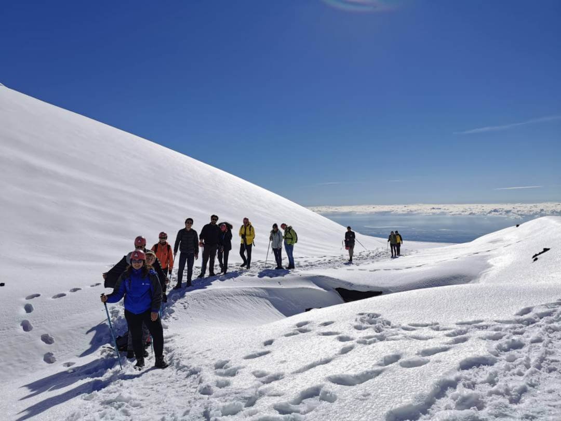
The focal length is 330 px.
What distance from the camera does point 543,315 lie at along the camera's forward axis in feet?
15.9

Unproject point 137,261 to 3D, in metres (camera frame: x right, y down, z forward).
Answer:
(-2.23, 0.80, 5.18)

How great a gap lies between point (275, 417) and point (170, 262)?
22.1 feet

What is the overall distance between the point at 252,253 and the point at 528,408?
16.6 metres

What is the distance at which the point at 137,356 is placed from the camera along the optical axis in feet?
17.9

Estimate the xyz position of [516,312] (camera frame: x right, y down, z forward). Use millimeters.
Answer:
(3606, 1562, 5078)

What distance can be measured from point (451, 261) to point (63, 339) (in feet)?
42.8

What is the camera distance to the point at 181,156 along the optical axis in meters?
39.9

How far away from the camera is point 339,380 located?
388 cm

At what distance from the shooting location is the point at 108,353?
20.5 feet

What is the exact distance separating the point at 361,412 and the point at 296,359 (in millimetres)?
1647

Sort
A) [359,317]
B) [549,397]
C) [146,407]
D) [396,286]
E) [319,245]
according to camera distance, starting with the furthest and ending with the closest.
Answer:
[319,245] > [396,286] > [359,317] > [146,407] > [549,397]

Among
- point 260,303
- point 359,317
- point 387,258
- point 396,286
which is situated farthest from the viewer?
point 387,258

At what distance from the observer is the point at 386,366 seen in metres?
3.96

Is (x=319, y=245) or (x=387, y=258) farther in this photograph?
(x=319, y=245)

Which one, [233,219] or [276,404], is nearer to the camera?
[276,404]

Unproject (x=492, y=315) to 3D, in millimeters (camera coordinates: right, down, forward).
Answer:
(3278, 1617, 5125)

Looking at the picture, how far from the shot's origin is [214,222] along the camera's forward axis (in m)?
11.2

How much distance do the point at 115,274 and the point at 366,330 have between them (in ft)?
15.0

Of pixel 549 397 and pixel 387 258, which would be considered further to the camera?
pixel 387 258

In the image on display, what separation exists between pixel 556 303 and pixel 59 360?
8.75 metres

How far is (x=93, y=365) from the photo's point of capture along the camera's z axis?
5895mm

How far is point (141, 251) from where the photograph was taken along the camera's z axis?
520 cm
